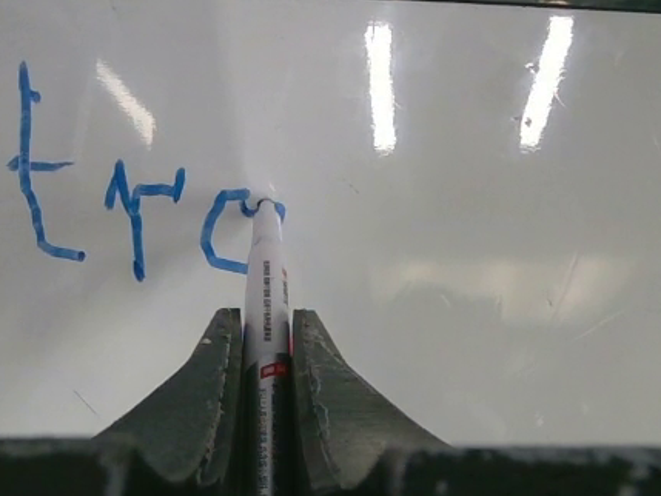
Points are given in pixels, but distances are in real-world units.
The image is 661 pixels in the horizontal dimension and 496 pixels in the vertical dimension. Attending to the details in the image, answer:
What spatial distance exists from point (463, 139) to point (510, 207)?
0.093 feet

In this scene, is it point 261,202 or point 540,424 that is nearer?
point 261,202

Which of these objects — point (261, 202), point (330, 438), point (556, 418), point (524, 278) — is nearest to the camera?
point (330, 438)

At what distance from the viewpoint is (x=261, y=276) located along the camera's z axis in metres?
0.160

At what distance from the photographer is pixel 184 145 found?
19.1 cm

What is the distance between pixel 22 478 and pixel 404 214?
0.595ft

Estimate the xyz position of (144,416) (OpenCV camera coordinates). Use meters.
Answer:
(-0.025, 0.022, 0.086)

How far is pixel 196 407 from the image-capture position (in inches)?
3.49

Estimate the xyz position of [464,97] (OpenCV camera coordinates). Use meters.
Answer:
(0.039, -0.044, 0.197)

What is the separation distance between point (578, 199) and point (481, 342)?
5.7 cm

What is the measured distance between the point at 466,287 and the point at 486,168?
4.0cm

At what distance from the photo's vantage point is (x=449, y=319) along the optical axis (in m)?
0.226

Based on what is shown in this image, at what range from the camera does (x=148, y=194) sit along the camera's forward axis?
0.196 meters

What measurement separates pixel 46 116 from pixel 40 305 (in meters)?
0.062

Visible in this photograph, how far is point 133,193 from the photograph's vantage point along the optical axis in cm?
19.5

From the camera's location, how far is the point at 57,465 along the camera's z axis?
34 millimetres

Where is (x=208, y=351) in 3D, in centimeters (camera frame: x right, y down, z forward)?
(-2.1, 1.8, 11.4)

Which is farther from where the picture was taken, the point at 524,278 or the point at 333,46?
the point at 524,278

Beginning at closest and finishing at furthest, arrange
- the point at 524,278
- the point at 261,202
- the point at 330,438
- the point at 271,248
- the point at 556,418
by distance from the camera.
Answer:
the point at 330,438, the point at 271,248, the point at 261,202, the point at 524,278, the point at 556,418

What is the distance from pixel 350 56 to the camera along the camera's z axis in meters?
0.187

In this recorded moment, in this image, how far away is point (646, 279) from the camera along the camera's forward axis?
23.0 centimetres

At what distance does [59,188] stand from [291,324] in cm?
10.0

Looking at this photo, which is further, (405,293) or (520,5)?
(405,293)
